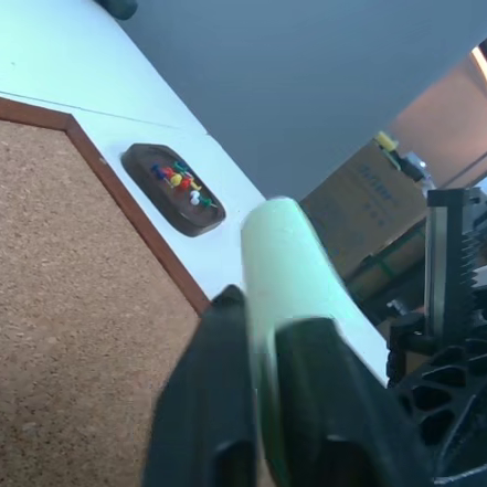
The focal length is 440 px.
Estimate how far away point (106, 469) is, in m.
0.15
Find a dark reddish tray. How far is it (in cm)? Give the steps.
Pixel: (149, 162)
Edge pixels: (138, 143), (209, 229)
Apparent span = √((209 - 138)² + (229 - 143)²) = 112 px
Physical span ≈ 9.2 cm
Depth = focal length × physical span / apparent span = 440 × 9.2 / 112 = 36.1 cm
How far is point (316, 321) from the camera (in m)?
0.08
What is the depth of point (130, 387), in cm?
18.0
